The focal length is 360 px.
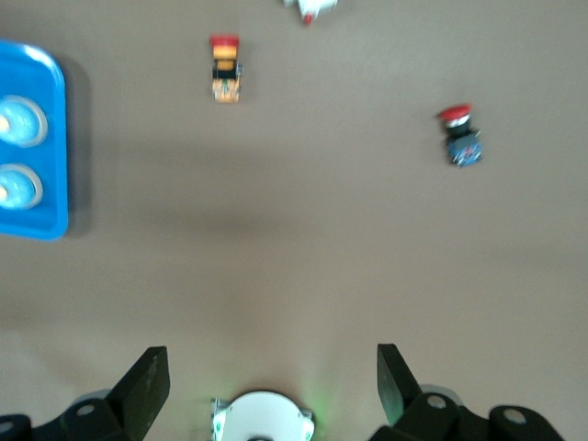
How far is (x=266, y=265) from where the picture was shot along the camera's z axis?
56.5 cm

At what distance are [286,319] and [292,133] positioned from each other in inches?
11.97

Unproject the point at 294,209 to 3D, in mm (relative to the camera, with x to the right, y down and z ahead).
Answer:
(-3, -19, 534)

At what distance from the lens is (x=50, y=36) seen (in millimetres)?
463

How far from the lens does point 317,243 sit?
0.551 metres

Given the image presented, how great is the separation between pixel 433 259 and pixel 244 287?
30.3cm

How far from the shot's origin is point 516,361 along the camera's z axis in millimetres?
618

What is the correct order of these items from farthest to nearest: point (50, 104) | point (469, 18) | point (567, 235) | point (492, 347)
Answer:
point (492, 347), point (567, 235), point (50, 104), point (469, 18)

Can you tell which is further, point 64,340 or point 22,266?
point 64,340

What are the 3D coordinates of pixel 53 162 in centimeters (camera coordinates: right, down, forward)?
(-35.3, -8.7, 51.3)

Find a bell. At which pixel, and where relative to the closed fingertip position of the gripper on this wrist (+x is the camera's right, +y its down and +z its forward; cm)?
(18, 121), offset (-35.0, -19.0, 29.5)

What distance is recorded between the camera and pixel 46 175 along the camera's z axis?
521 mm

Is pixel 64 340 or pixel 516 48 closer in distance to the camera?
pixel 516 48

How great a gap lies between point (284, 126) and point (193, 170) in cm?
14.7

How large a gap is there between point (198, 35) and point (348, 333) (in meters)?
0.506

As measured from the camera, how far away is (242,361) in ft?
2.057

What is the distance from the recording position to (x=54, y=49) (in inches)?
18.41

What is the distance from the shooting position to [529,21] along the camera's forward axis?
1.471 feet
